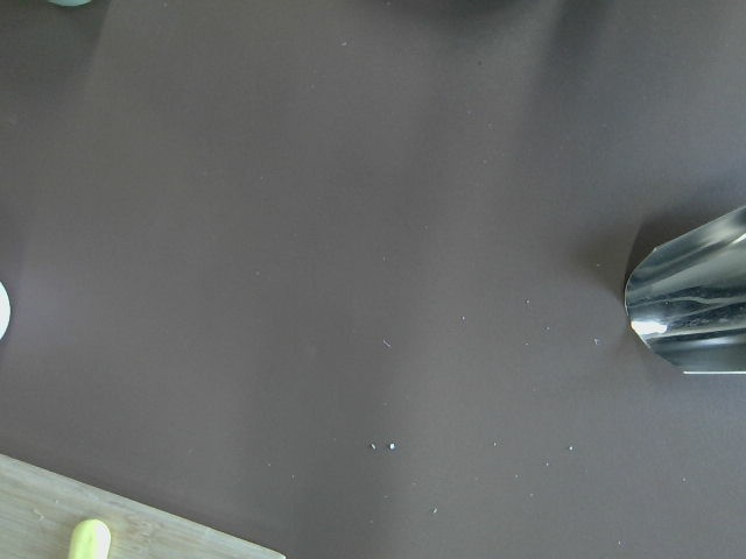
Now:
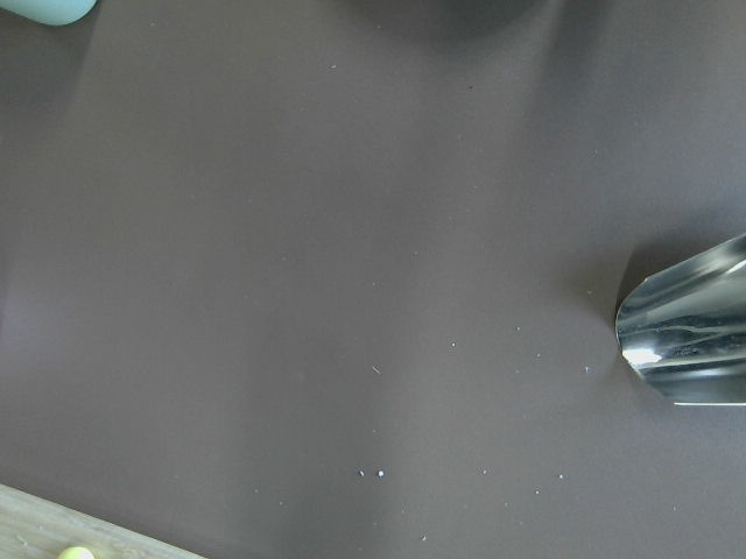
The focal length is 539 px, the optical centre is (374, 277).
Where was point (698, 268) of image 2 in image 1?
[704, 239]
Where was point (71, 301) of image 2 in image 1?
[85, 277]
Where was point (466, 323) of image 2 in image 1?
[476, 296]
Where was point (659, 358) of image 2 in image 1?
[667, 328]
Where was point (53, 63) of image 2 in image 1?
[66, 43]
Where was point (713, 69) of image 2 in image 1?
[720, 42]
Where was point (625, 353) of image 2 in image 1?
[633, 324]
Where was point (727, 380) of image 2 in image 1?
[735, 348]
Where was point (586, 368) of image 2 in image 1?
[596, 340]
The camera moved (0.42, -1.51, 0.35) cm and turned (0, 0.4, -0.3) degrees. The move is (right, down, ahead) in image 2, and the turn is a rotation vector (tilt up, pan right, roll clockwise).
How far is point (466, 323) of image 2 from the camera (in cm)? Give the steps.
Match in image 1: (476, 296)
Lens distortion: small
With the camera's turn undone = (476, 296) rotated by (0, -0.4, 0.3) degrees = (472, 296)
Disparity in y = 296 - 323 = -27 px
Pixels from centre = 296 - 277 = 19 px
Depth = (focal length × move down - pixels from centre × move ahead) / disparity = (539 × (-1.51) - 19 × 0.35) / (-27) = (-813.89 - 6.65) / (-27) = -820.54 / (-27) = 30.4 cm
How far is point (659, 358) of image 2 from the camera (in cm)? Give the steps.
Match in image 1: (667, 328)
Lens distortion: small
With the camera's turn undone = (667, 328) rotated by (0, -0.4, 0.3) degrees = (662, 329)
Disparity in y = 329 - 358 = -29 px
Pixels from centre = 329 - 277 = 52 px
Depth = (focal length × move down - pixels from centre × move ahead) / disparity = (539 × (-1.51) - 52 × 0.35) / (-29) = (-813.89 - 18.2) / (-29) = -832.09 / (-29) = 28.7 cm
